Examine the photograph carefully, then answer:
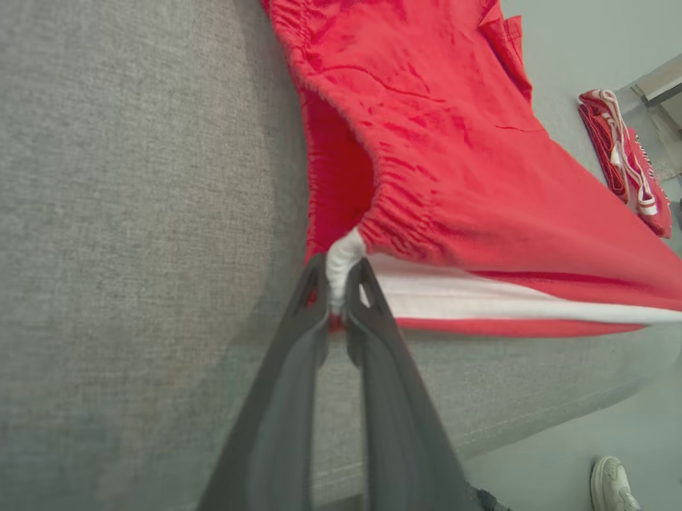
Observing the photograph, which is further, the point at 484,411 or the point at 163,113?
the point at 484,411

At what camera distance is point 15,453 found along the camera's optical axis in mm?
85

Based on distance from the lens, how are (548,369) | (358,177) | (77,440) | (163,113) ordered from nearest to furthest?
(77,440) → (163,113) → (358,177) → (548,369)

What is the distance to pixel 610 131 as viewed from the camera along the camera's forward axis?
400 millimetres

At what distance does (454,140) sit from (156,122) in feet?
0.49

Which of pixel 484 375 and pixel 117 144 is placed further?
pixel 484 375

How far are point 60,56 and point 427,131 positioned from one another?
0.15 m

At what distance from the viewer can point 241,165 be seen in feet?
0.43

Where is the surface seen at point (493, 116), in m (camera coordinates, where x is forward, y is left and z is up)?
(0.252, -0.112, 0.103)

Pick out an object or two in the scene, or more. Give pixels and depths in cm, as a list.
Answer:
- white shoe (612, 482): 75.0 cm
- garment (442, 164): 17.2 cm

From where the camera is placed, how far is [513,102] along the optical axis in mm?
277

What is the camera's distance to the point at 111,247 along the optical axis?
0.342ft

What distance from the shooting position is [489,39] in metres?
0.28

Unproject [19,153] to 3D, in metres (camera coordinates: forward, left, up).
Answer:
(0.094, 0.094, 0.030)

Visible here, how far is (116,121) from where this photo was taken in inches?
4.34

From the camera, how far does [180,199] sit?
118 millimetres

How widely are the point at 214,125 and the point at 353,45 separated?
0.10 meters

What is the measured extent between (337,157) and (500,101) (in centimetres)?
18.2
